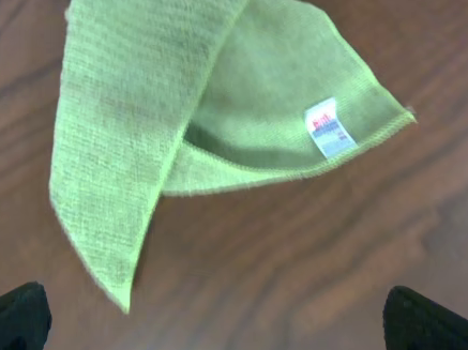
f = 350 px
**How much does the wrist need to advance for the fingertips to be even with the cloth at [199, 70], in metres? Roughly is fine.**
0.15

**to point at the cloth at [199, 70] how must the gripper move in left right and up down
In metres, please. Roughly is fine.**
left 0.01, up 0.05

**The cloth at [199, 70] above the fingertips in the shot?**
yes

